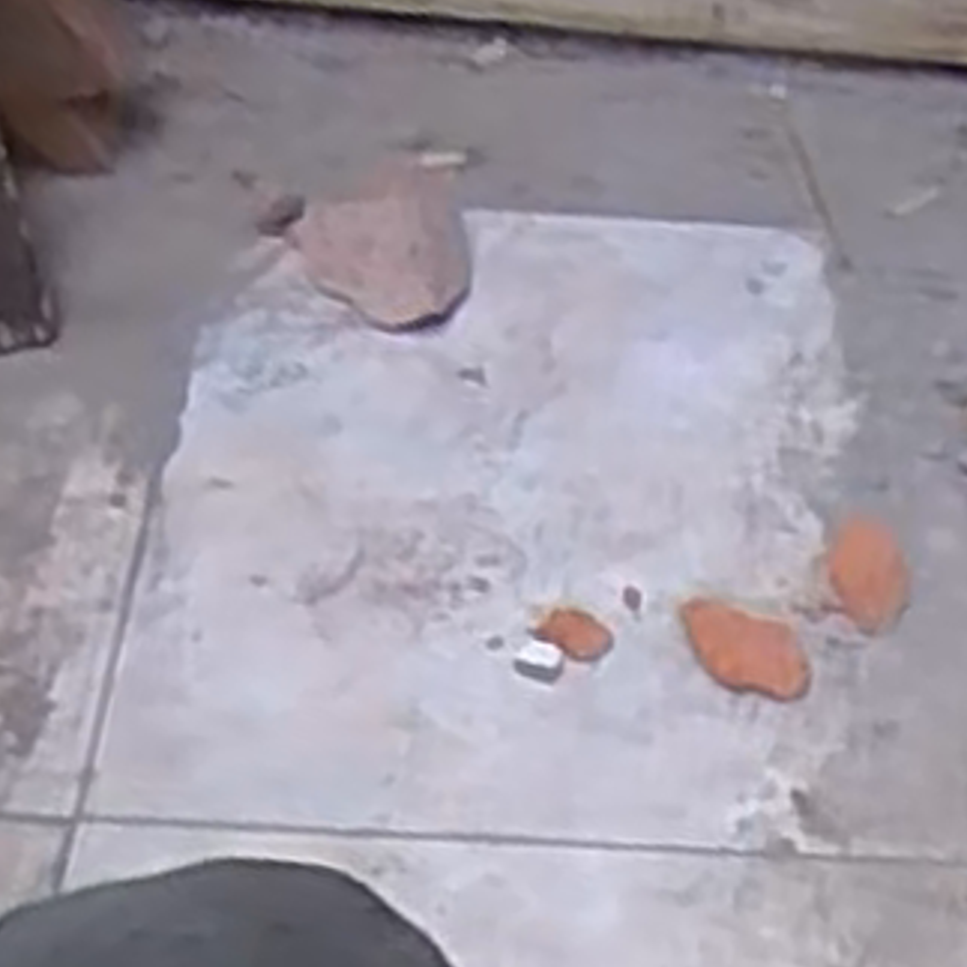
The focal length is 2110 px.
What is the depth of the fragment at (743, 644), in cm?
96.7
